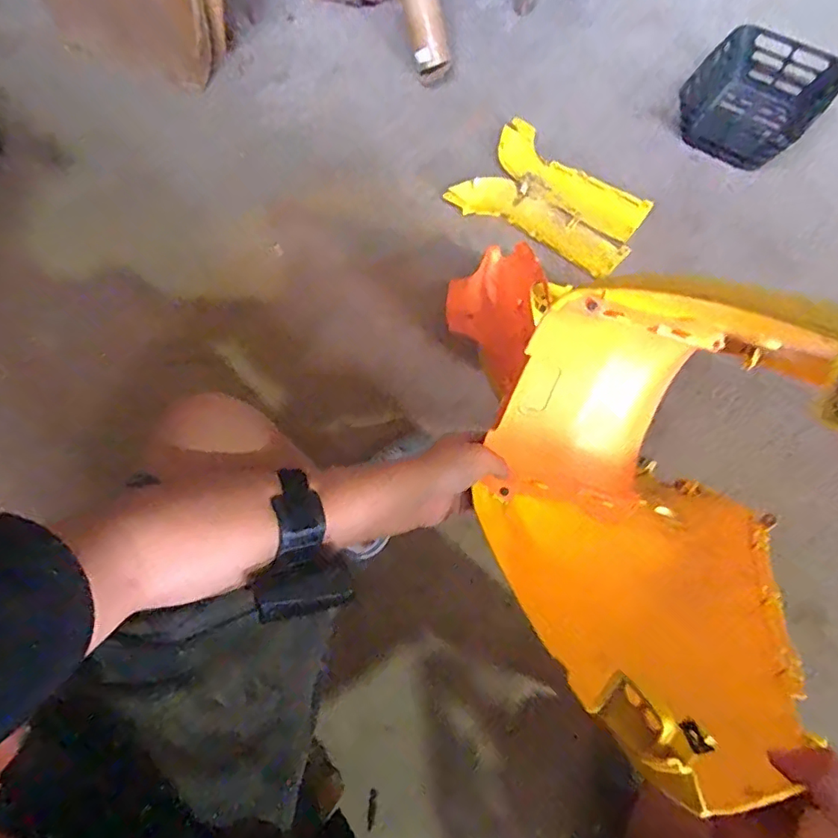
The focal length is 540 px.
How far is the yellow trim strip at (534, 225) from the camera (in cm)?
115.4
